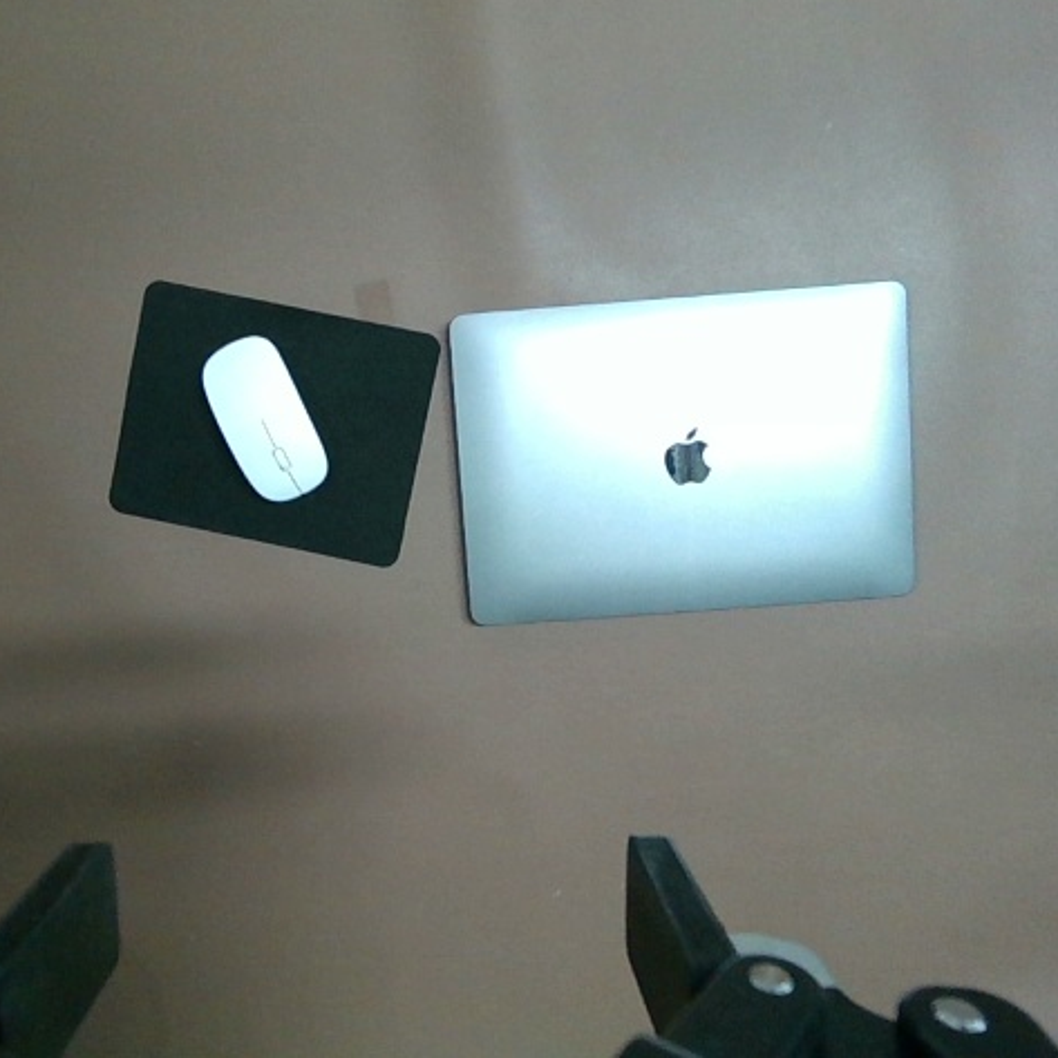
how wide would u say the laptop at 669,455 is
=> 0.209 metres
Along its longest axis, how long is the laptop at 669,455?
=> 0.302 metres
